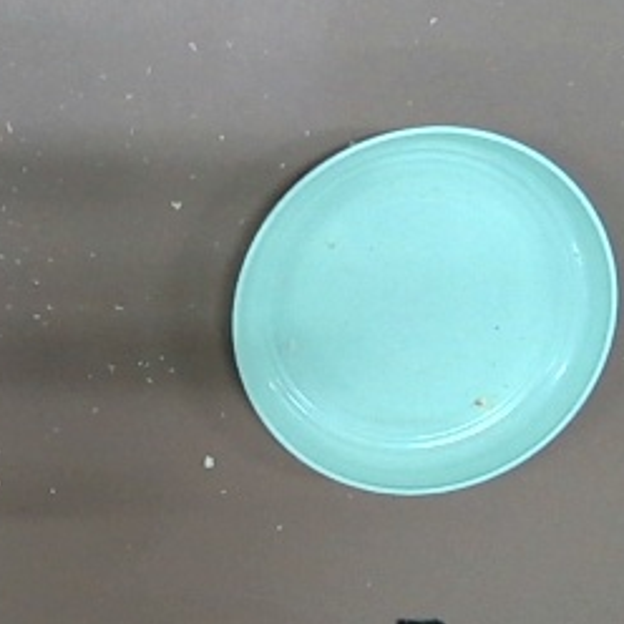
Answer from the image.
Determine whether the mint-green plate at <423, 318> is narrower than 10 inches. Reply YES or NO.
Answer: YES
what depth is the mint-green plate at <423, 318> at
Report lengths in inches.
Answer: 20.4 inches
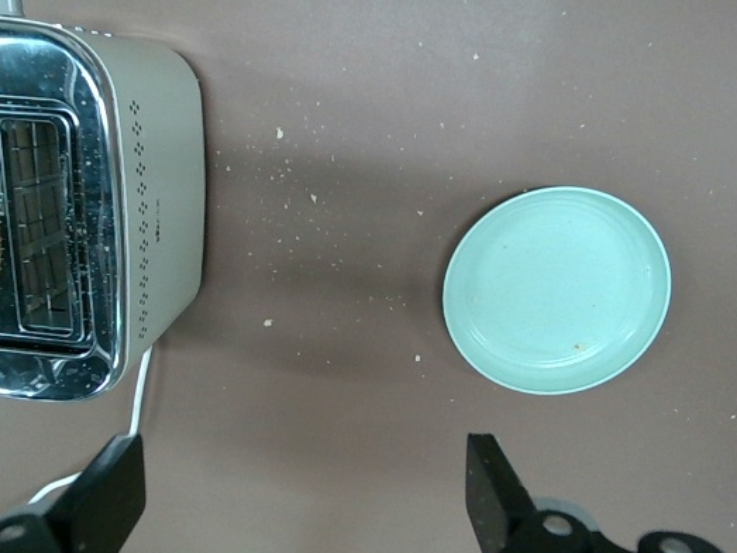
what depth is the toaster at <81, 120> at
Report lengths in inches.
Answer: 12.4 inches
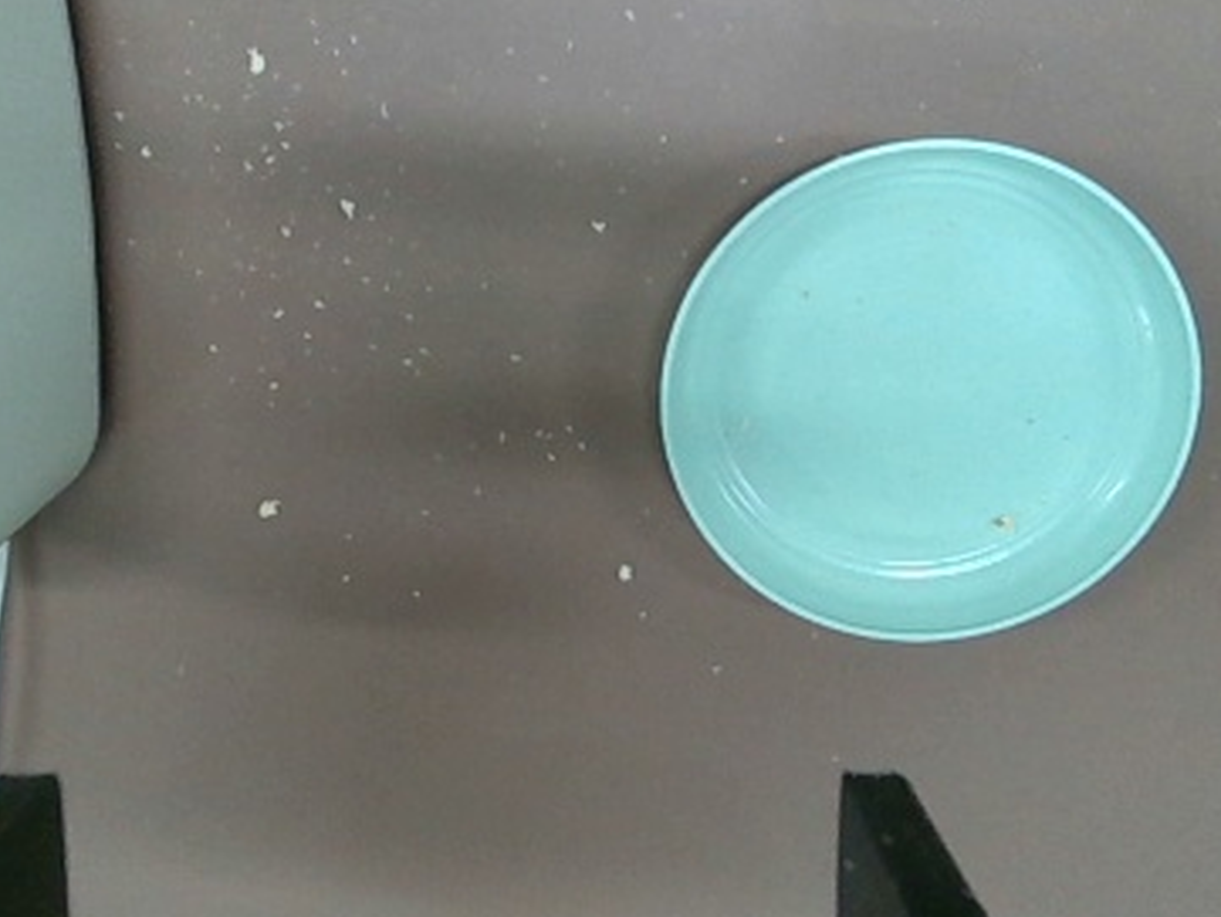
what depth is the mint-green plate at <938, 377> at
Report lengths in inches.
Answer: 19.9 inches
